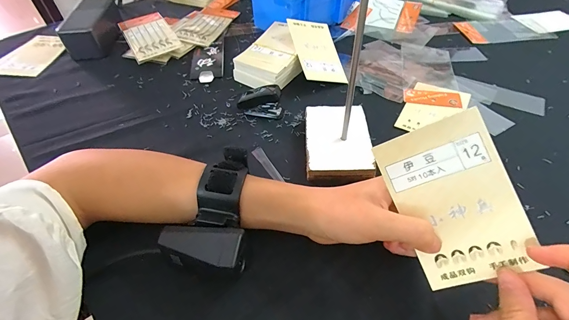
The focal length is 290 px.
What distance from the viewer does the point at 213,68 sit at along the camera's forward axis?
0.445m

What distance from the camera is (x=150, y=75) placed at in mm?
443

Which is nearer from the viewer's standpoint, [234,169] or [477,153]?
[477,153]

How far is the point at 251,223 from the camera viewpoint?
0.248 m

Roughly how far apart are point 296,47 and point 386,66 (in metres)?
0.137

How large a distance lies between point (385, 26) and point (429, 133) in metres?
0.415

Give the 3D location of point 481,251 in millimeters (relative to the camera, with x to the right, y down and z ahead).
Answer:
(132, 62, 196)

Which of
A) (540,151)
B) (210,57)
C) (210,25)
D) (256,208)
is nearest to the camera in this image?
(256,208)

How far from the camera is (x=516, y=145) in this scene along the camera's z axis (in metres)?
0.331

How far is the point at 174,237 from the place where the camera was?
227 mm

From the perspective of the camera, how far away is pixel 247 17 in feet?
1.861

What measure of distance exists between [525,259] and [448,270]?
0.045 metres

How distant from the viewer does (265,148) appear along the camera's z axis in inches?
13.15

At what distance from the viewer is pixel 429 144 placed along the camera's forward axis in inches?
7.77

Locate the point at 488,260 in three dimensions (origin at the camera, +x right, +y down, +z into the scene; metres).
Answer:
(0.135, 0.067, 0.195)

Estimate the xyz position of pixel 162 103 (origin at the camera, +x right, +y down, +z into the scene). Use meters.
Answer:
(-0.164, -0.076, 0.393)

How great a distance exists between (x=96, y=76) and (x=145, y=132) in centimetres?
16.9

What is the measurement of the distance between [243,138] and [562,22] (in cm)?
61.7

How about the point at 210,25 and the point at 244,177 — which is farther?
the point at 210,25

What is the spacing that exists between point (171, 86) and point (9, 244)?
0.917 feet

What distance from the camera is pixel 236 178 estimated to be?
0.238 meters

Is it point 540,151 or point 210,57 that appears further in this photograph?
point 210,57

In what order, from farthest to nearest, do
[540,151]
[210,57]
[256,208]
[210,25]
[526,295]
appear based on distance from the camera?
[210,25], [210,57], [540,151], [256,208], [526,295]
